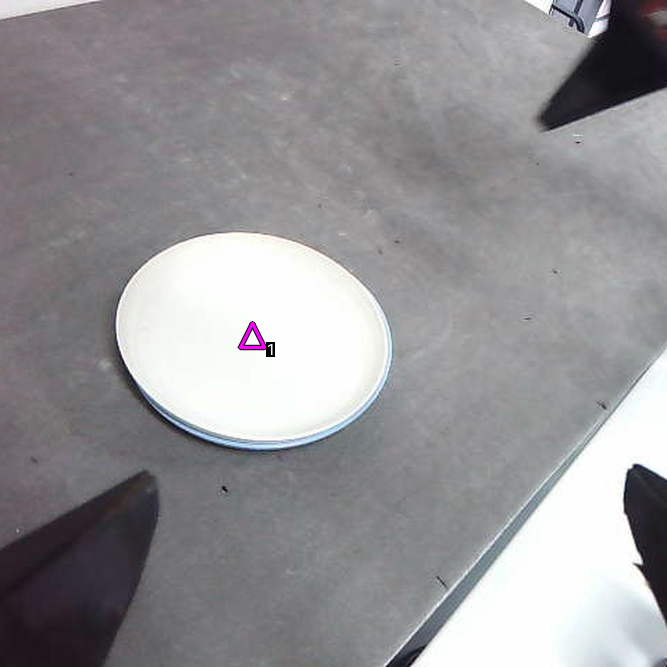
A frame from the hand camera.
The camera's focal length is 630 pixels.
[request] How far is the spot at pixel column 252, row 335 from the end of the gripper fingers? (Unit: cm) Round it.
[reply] 40
